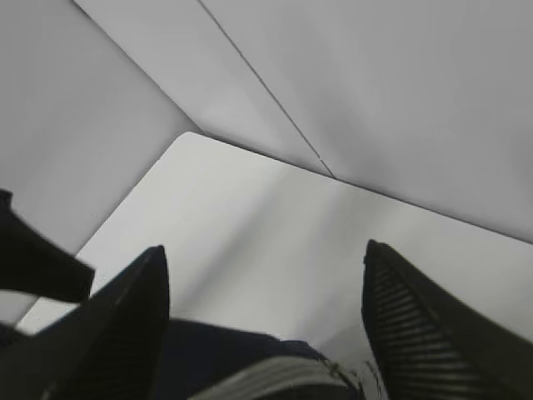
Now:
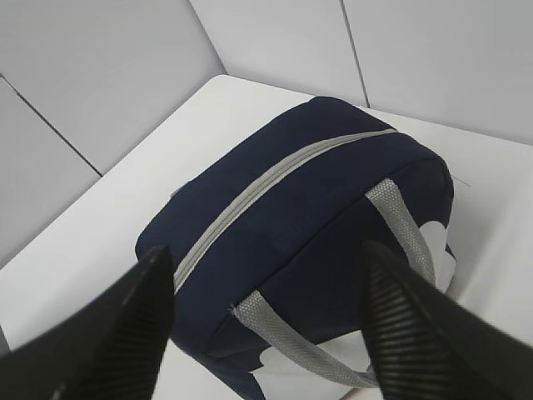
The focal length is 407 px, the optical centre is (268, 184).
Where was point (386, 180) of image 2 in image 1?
out of view
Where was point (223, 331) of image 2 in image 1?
out of view
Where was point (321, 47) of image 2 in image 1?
[254, 107]
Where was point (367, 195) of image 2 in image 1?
out of view
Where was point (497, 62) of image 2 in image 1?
[462, 140]
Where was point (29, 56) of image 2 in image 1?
out of view
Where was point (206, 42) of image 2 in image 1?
[162, 98]
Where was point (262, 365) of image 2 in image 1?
out of view
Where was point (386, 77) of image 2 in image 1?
[332, 144]
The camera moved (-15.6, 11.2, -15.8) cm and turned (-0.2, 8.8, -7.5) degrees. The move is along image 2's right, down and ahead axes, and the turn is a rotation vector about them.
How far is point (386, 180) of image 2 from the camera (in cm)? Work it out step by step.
Match in image 1: out of view, so can't triangulate
Depth by eye ≈ 27.3 cm
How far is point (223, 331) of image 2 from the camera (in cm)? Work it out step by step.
Match in image 1: out of view, so can't triangulate
Depth by eye ≈ 25.9 cm
